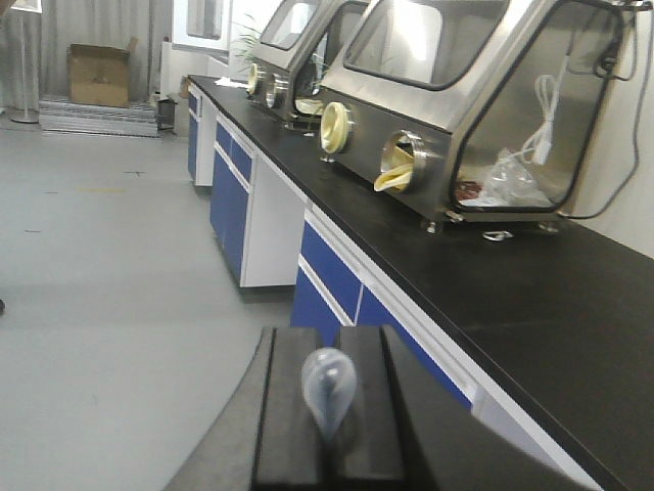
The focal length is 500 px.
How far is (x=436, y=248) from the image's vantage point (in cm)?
107.7

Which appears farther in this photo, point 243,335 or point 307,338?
point 243,335

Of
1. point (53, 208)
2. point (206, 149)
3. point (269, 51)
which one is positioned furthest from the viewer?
point (206, 149)

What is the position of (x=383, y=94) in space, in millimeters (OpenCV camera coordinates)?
(144, -343, 1272)

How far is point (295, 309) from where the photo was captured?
1.447m

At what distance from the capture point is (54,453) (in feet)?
4.301

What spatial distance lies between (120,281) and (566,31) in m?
1.894

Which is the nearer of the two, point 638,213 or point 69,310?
point 638,213

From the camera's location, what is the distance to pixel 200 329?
192.6cm

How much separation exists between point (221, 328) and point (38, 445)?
73.1cm

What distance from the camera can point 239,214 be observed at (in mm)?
2109

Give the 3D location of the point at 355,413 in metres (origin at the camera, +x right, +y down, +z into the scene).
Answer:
(0.005, 0.033, 0.090)

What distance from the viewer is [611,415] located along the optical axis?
2.044 ft

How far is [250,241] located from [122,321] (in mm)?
566

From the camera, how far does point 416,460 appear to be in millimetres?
76

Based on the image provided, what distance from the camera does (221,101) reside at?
2.509 metres

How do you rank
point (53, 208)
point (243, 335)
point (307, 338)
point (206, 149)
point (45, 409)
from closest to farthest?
point (307, 338), point (45, 409), point (243, 335), point (53, 208), point (206, 149)

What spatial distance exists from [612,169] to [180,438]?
1.370 meters

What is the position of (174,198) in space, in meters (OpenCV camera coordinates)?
(-0.997, -0.207, 3.303)

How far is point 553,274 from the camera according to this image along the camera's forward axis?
3.417 feet

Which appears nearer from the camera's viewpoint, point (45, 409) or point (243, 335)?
point (45, 409)

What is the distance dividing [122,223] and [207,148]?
0.740 m

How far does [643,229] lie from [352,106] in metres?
0.811
